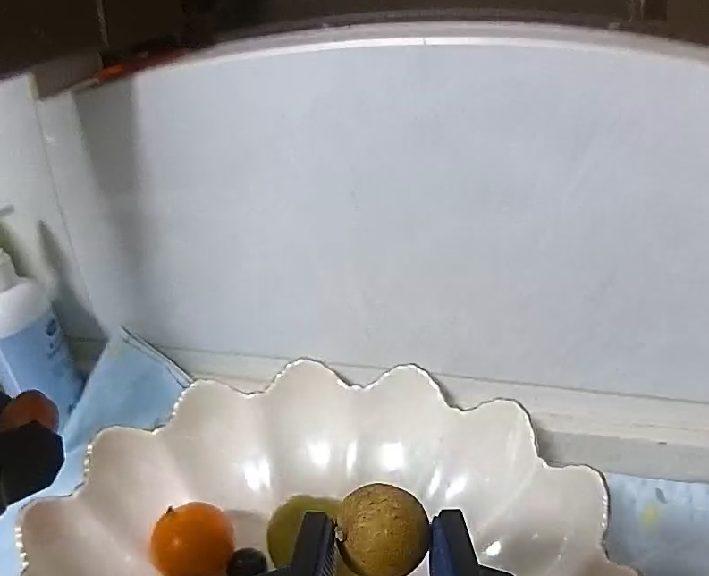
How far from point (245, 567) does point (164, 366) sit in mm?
159

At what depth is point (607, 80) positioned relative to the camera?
0.216 metres

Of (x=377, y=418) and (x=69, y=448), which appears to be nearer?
(x=377, y=418)

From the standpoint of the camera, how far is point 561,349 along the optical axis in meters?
0.286

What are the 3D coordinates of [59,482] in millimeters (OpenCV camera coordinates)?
(-211, 128, 331)

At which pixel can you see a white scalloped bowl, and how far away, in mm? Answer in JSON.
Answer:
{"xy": [464, 443], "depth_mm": 278}

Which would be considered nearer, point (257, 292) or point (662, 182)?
point (662, 182)

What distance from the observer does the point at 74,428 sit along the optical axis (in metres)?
0.358

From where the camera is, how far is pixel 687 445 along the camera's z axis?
0.267 m

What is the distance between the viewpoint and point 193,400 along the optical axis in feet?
1.000

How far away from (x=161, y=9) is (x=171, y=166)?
0.099 meters

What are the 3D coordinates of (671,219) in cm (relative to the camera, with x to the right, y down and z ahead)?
(15.2, -3.8, 23.4)

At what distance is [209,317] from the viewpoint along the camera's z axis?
35.2cm

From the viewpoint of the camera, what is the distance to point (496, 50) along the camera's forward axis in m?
0.227

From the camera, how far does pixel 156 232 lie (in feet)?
1.090

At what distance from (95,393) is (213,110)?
21.7cm

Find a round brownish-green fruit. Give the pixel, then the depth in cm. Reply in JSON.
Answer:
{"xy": [385, 532], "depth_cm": 10.5}

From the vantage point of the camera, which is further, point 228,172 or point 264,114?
point 228,172

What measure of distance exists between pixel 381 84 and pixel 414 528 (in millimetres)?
207

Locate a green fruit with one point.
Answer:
(291,525)
